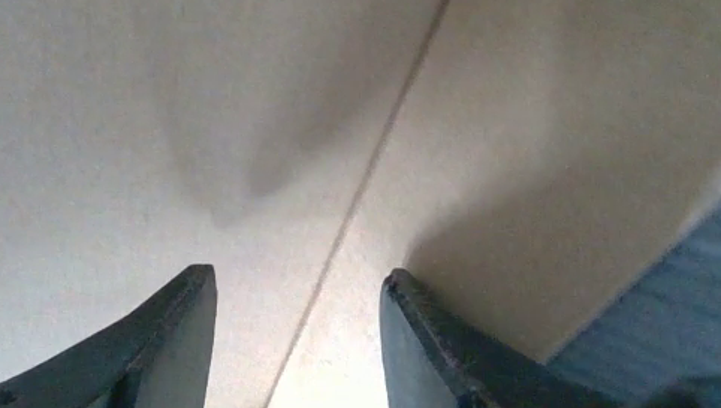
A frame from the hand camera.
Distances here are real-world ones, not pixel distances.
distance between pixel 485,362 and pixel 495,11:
6.4 cm
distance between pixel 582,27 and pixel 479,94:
2.5 cm
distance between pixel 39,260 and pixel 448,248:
8.8 cm
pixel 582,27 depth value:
10.5 cm
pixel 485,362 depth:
9.0 cm
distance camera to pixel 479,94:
12.5 cm
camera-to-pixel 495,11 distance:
11.9 cm
